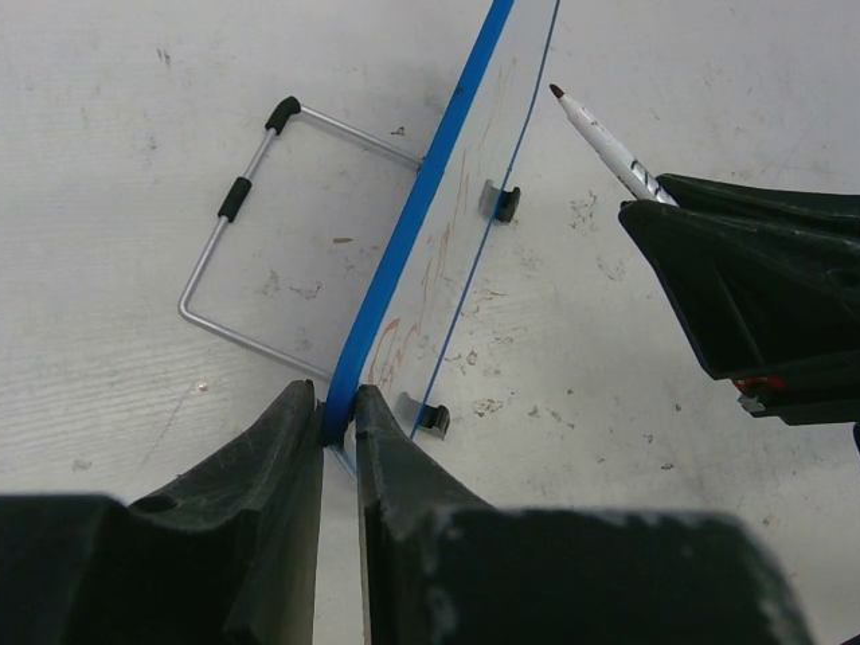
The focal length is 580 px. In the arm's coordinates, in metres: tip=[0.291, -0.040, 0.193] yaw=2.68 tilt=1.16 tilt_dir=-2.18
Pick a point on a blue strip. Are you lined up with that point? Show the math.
Blue strip: pixel (364, 329)
Where the gripper would land if lowered vertically: (335, 395)
Offset right in the picture ~ 0.000 m
Offset up in the picture ~ 0.013 m
Picture right, in the arm's axes = (cos(yaw), sin(yaw)) = (cos(2.68), sin(2.68)) = (-0.895, 0.445)
Picture up, in the arm's axes = (-sin(yaw), cos(yaw)) = (-0.445, -0.895)
Move = offset right * picture right + offset up * picture up = 0.000 * (-0.895, 0.445) + 0.013 * (-0.445, -0.895) = (-0.006, -0.012) m
Target = tip + move = (0.291, -0.040) + (-0.006, -0.012) = (0.285, -0.052) m
Distance to move = sqrt((-0.006)**2 + (-0.012)**2) = 0.013 m
Lined up (within 0.02 m)? 0.013 < 0.02, so yes
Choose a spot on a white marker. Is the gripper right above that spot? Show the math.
White marker: pixel (621, 161)
Where the gripper would land if lowered vertically: (335, 395)
Offset right in the picture ~ 0.126 m
Offset up in the picture ~ 0.105 m
Picture right, in the arm's axes = (cos(yaw), sin(yaw)) = (cos(2.68), sin(2.68)) = (-0.895, 0.445)
Picture up, in the arm's axes = (-sin(yaw), cos(yaw)) = (-0.445, -0.895)
Move = offset right * picture right + offset up * picture up = 0.126 * (-0.895, 0.445) + 0.105 * (-0.445, -0.895) = (-0.159, -0.038) m
Target = tip + move = (0.291, -0.040) + (-0.159, -0.038) = (0.132, -0.078) m
Distance to move = sqrt((-0.159)**2 + (-0.038)**2) = 0.163 m
Lined up (within 0.02 m)? 0.163 >= 0.02, so no
